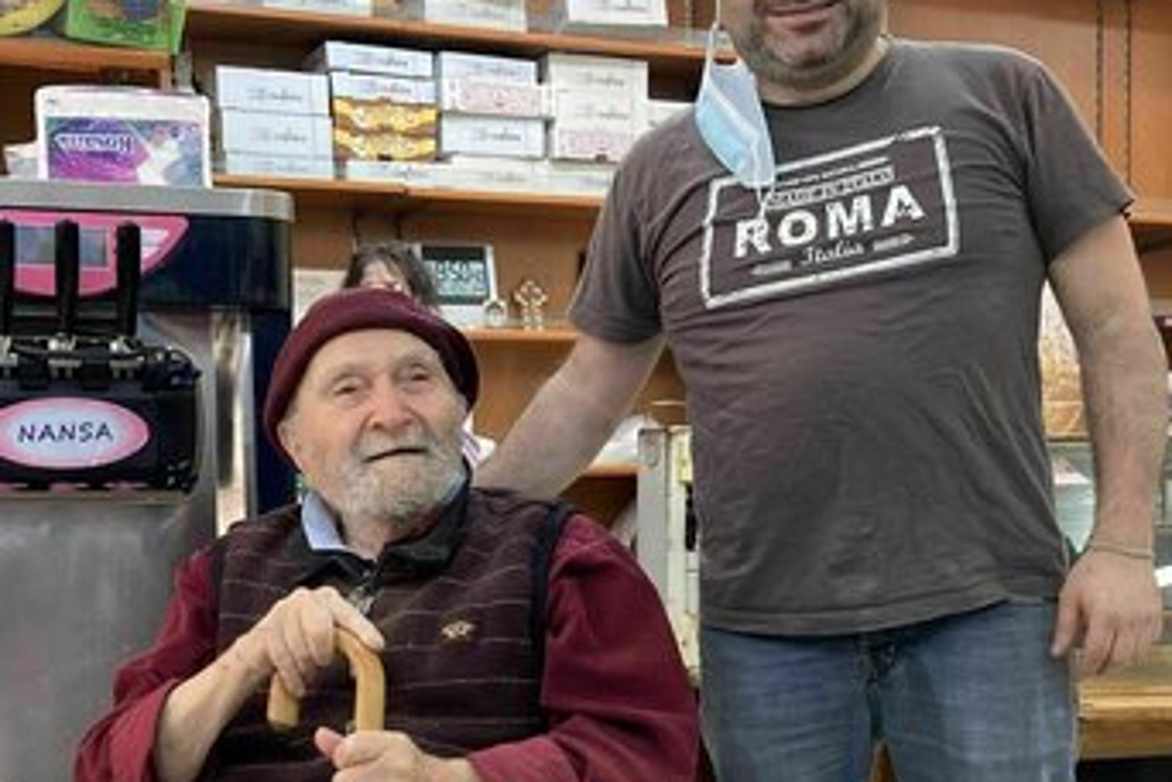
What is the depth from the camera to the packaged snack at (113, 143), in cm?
255.7
